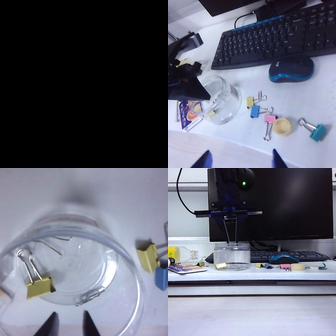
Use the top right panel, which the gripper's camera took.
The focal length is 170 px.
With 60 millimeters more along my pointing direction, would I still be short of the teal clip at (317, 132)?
Yep
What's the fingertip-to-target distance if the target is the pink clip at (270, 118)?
Something like 22.9 centimeters.
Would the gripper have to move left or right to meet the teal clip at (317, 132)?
The answer is right.
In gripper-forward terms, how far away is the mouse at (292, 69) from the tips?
Approximately 23.8 centimeters.
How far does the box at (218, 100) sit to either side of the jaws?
Probably 8.0 centimeters left.
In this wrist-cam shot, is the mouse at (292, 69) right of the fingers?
Yep
